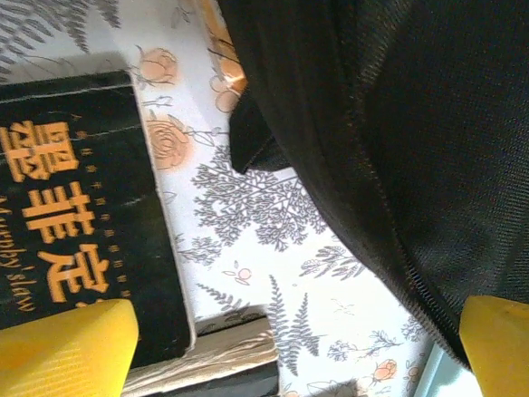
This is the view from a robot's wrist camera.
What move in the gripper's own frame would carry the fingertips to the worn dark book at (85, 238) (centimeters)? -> left by 10.3, down by 2.7, forward by 7.3
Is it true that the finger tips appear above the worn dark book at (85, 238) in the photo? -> Nope.
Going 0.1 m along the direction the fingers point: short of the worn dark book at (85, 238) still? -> Nope.
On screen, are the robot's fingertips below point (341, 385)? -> Nope.
